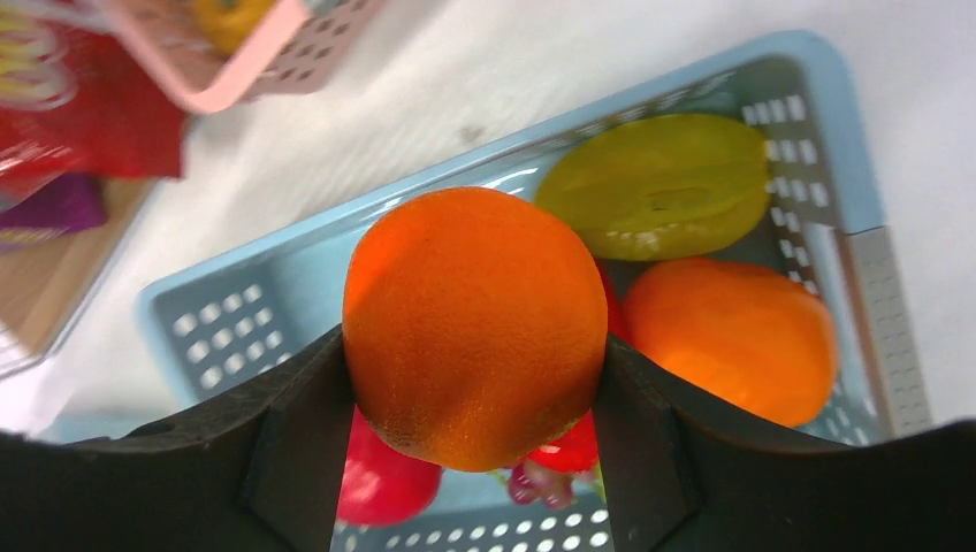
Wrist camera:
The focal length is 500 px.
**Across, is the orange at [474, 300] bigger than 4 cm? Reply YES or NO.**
YES

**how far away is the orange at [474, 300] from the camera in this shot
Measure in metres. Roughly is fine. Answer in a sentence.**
The estimated depth of the orange at [474, 300] from the camera is 0.11 m.

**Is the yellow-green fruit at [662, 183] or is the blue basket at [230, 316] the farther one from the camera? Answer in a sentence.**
Of the yellow-green fruit at [662, 183] and the blue basket at [230, 316], the one sitting further away is the blue basket.

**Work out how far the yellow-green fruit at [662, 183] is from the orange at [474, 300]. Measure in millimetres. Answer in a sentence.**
From the yellow-green fruit at [662, 183] to the orange at [474, 300] it is 116 mm.

